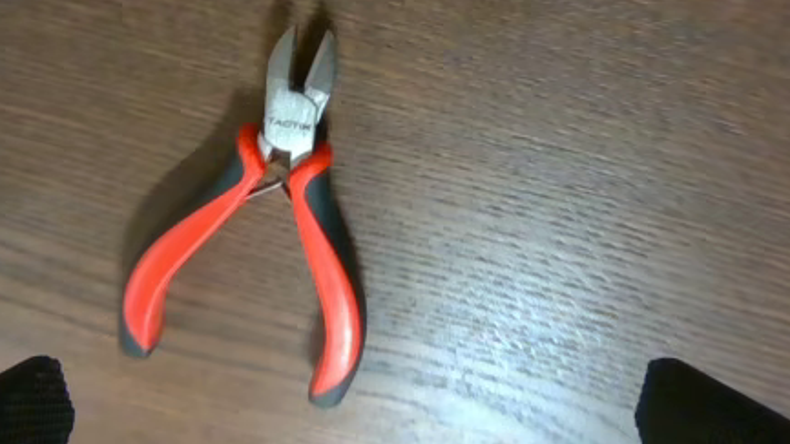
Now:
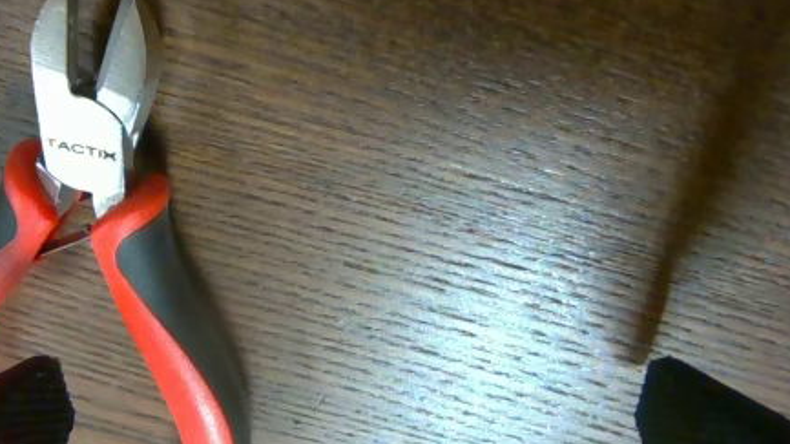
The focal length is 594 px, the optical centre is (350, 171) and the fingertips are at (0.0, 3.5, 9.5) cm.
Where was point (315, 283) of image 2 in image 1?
[415, 215]
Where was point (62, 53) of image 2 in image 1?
[287, 67]
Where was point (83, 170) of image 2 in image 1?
[288, 137]
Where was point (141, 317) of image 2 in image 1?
[312, 233]
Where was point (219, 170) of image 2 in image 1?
[359, 140]
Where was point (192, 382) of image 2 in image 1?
[339, 280]
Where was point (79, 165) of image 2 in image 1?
[286, 134]
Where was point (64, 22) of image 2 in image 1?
[291, 49]
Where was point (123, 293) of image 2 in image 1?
[304, 216]
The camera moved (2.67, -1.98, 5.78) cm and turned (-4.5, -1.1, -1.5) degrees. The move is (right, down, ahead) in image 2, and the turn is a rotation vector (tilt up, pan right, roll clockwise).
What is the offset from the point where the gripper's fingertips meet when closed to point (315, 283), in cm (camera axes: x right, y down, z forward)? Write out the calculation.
Same point in image 1: (415, 215)
Lens distortion: small
With the camera's turn undone = (415, 215) rotated by (4.5, 1.1, 1.5) degrees = (426, 170)
Disparity in y = 170 − 283 = -113 px
Pixels from centre = 170 − 171 = -1 px
Depth = (focal length × move down − pixels from centre × move ahead) ÷ disparity = (594 × (-1.98) − (-1) × 5.78) ÷ (-113) = (-1176.12 − (-5.78)) ÷ (-113) = -1170.34 ÷ (-113) = 10.4 cm
Right of the camera = (x − centre x) × depth ÷ focal length = (315 − 350) × 10.4 ÷ 594 = -0.6 cm
Down from the camera = (y − centre y) × depth ÷ focal length = (283 − 171) × 10.4 ÷ 594 = 2.0 cm
Offset = (right, down, depth) − fingertips = (-0.6, 2.0, 10.4) − (0.0, 3.5, 9.5) = (-0.6, -1.5, 0.9) cm
Would the fingertips close on that exact spot? maybe
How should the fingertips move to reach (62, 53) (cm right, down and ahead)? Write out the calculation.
Same point in image 1: (287, 67)
Lens distortion: small
With the camera's turn undone = (287, 67) rotated by (4.5, 1.1, 1.5) degrees = (301, 17)
Disparity in x = 301 − 62 = 239 px
Pixels from centre = 301 − 350 = -49 px
Depth = (focal length × move right − pixels from centre × move ahead) ÷ disparity = (594 × 2.67 − (-49) × 5.78) ÷ 239 = (1585.98 − (-283.22)) ÷ 239 = 1869.2 ÷ 239 = 7.8 cm
Right of the camera = (x − centre x) × depth ÷ focal length = (62 − 350) × 7.8 ÷ 594 = -3.8 cm
Down from the camera = (y − centre y) × depth ÷ focal length = (53 − 171) × 7.8 ÷ 594 = -1.5 cm
Offset = (right, down, depth) − fingertips = (-3.8, -1.5, 7.8) − (0.0, 3.5, 9.5) = (-3.8, -5.0, -1.7) cm
Would the fingertips close on that exact spot? no
